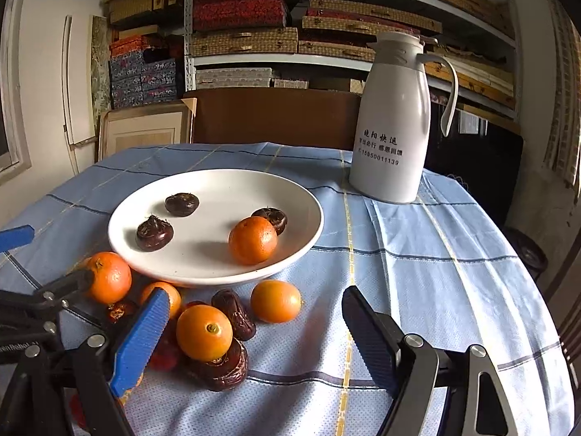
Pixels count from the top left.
Prompt: If objects in the photo were listed from top to bottom, which of the jug or the brown fruit at (x=224, y=300) would come later?
Response: the brown fruit

Prompt: Which border of the image, left or right, is farther from the white plate at (x=197, y=258)?
Response: right

Prompt: Scanning the photo from the right edge inward, does the brown fruit at (x=224, y=300) show up later than the jug?
Response: yes

Prompt: Reading this image like a line of English text, which would you reach first, the jug or the orange at (x=254, y=237)?
Response: the orange

Prompt: If a pan meant to centre the white plate at (x=197, y=258) went the wrong way, which edge of the view would the white plate at (x=197, y=258) drift toward, right or left?
Response: left

